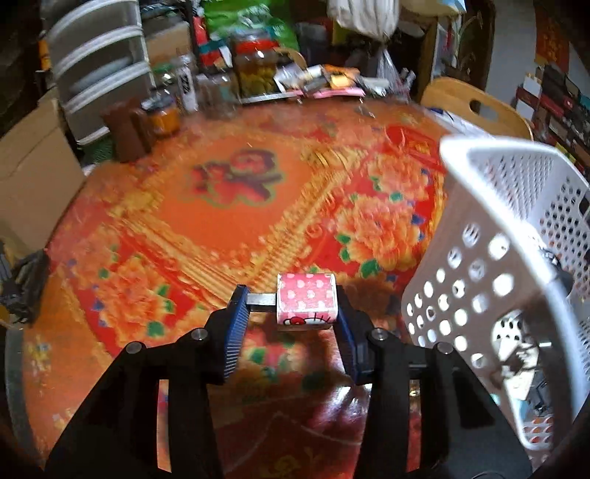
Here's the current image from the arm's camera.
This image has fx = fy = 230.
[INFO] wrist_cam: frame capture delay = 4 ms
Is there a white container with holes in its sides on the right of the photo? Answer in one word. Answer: Yes
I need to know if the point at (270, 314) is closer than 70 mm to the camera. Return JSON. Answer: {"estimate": false}
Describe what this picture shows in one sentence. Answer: A black gripper holds a small pink dotted block with a metal end above a table with a red and orange floral cover, with jars and clutter at the back and a white perforated basket on the right.
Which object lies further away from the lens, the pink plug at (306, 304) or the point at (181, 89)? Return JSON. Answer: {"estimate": "point at (181, 89)"}
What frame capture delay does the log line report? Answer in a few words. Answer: 4 ms
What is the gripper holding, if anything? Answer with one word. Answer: Block
